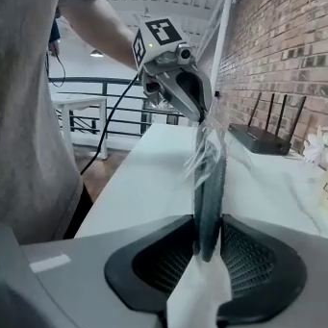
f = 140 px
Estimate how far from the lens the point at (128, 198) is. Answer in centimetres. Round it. Around 23 centimetres.
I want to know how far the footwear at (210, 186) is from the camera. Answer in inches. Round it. The depth is 4 inches.
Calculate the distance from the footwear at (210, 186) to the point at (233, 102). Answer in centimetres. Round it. That's roughly 138 centimetres.
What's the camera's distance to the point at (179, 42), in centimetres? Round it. It's 20 centimetres away.
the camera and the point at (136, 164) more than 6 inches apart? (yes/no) yes
